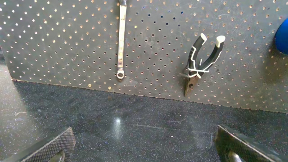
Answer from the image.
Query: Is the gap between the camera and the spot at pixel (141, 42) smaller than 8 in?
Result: no
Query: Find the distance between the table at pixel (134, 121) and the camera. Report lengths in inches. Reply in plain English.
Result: Around 12.0 in.
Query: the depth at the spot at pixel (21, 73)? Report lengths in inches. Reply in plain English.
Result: Depth: 14.8 in.
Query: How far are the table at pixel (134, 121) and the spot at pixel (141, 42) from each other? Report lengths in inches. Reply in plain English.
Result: ~6.8 in
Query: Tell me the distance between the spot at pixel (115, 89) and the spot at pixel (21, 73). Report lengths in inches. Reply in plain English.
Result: Just about 9.8 in.
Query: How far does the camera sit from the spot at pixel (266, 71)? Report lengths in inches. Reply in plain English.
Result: It's about 13.2 in away.
